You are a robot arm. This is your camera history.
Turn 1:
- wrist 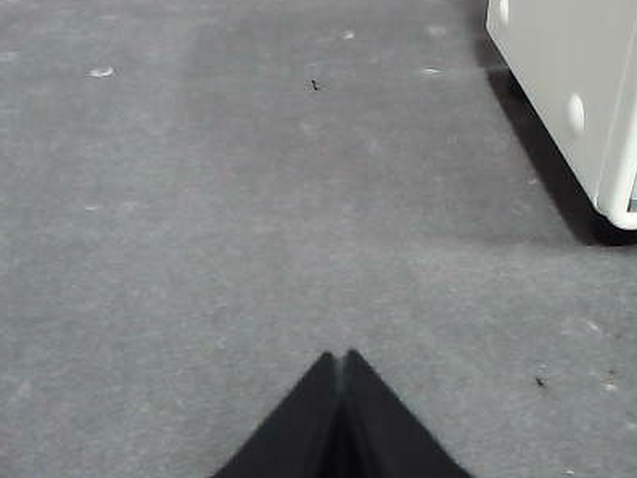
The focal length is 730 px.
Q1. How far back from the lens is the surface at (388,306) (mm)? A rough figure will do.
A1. 304

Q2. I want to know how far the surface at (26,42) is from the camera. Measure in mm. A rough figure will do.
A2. 536

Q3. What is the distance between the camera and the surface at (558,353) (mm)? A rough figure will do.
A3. 279

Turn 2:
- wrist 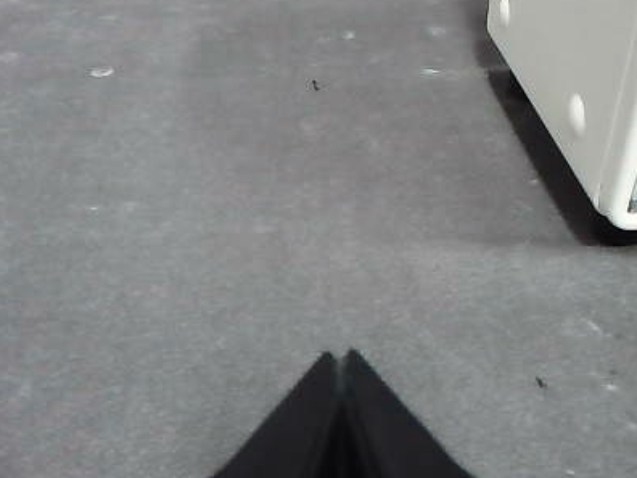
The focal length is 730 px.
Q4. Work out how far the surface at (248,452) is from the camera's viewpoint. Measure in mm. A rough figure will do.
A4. 91

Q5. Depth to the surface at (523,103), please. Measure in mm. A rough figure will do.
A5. 440

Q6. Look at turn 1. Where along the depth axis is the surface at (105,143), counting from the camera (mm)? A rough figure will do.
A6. 416

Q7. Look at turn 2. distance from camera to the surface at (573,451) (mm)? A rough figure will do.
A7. 246

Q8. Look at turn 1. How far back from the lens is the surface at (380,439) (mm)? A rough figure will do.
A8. 89

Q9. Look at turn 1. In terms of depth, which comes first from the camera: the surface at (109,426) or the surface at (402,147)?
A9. surface at (109,426)

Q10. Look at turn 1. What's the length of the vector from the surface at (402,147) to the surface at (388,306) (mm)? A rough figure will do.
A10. 129

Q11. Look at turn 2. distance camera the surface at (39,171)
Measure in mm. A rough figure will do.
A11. 395

